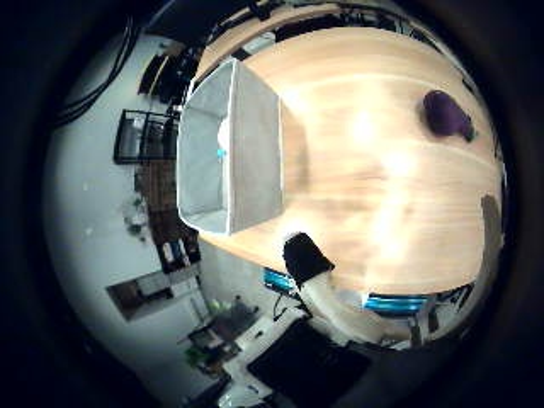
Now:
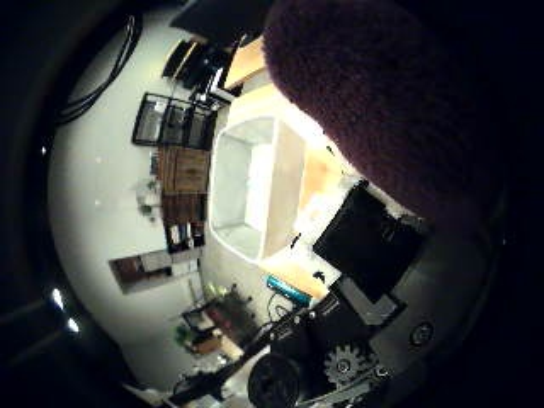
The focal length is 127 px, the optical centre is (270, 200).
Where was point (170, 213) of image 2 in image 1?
[159, 230]
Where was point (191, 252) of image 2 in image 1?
[188, 269]
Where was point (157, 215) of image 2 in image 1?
[146, 234]
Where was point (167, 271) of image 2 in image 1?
[167, 292]
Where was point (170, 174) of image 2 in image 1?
[155, 189]
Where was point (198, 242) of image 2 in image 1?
[193, 258]
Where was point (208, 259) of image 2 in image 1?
[206, 274]
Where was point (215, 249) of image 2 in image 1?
[212, 263]
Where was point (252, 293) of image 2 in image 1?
[257, 302]
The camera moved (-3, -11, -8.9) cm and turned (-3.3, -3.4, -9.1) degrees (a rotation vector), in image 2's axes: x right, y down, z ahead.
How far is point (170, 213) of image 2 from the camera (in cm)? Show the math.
Same point in image 1: (159, 230)
Lens distortion: too large to triangulate
Depth by eye ~ 184.9 cm
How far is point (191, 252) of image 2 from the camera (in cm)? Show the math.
Same point in image 1: (188, 269)
Lens distortion: too large to triangulate
Depth by eye ~ 244.6 cm
